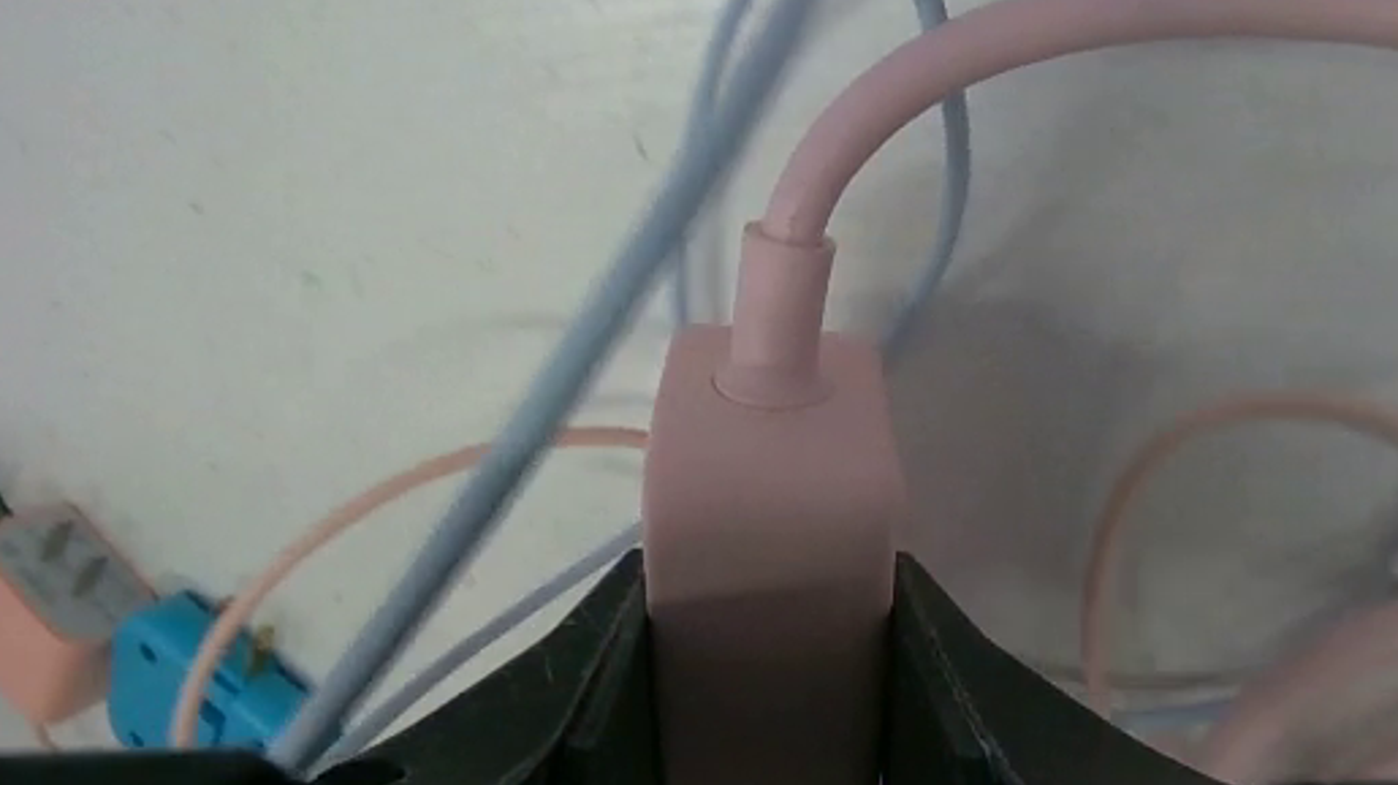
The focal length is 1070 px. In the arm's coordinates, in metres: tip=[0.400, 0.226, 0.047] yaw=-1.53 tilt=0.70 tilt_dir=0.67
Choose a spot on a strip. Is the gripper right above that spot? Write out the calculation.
Strip: at (769, 460)
Spot straight below the gripper: (866, 498)
Error right in the image: about 0.012 m, ignoring height (the point only appears left of the landing spot because of the viewpoint)
Error up in the image: about 0.027 m
Image right, in the arm's axes = (cos(yaw), sin(yaw)) = (cos(-1.53), sin(-1.53)) = (0.041, -0.999)
Image up, in the arm's axes = (-sin(yaw), cos(yaw)) = (0.999, 0.041)
Move = error right * image right + error up * image up = 0.012 * (0.041, -0.999) + 0.027 * (0.999, 0.041) = (0.027, -0.011) m
Goal = tip + move = (0.400, 0.226) + (0.027, -0.011) = (0.427, 0.215) m
Length of the move = sqrt(0.027^2 + (-0.011)^2) = 0.029 m
Lined up (within 0.02 m)? 0.029 >= 0.02, so no
